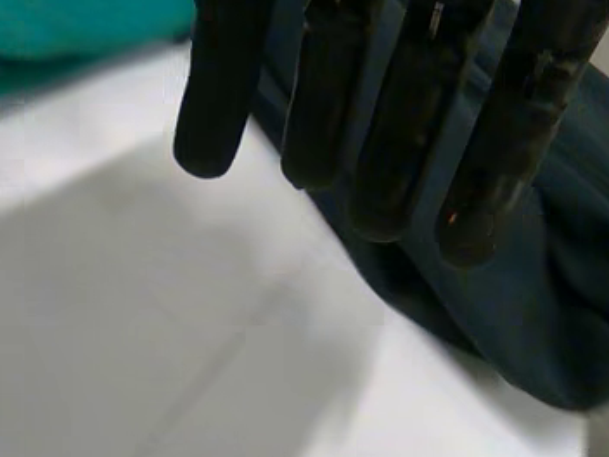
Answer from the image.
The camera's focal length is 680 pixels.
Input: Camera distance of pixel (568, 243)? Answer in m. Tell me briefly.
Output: 0.241 m from the camera.
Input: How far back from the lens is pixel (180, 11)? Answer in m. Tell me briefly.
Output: About 0.265 m.
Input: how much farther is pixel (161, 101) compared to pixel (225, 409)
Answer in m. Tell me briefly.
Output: About 0.064 m.
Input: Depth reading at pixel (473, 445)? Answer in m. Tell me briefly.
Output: Looks like 0.209 m.
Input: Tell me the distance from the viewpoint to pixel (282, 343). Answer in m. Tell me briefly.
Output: 0.183 m or so.
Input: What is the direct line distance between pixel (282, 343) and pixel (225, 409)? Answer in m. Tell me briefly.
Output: approx 0.032 m
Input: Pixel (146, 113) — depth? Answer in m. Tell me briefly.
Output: Roughly 0.211 m.
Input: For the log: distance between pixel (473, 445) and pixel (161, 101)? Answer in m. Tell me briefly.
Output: 0.145 m
